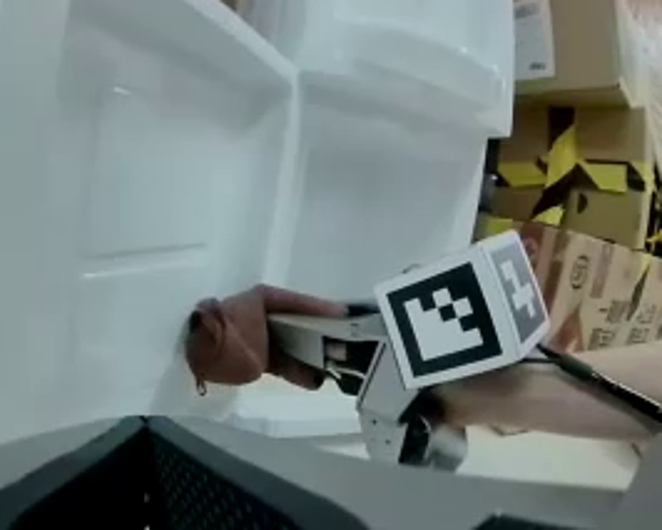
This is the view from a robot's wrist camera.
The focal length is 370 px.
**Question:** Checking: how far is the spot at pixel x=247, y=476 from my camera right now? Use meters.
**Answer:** Approximately 0.077 m

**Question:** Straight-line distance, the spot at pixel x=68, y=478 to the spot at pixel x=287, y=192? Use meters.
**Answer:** Approximately 0.317 m

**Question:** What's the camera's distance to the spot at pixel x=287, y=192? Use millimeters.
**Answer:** Approximately 355 mm

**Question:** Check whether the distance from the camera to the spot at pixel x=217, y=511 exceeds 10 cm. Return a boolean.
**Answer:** False

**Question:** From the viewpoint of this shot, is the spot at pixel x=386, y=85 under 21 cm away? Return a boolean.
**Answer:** False

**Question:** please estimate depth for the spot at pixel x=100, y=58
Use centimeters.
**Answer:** Approximately 15.3 cm

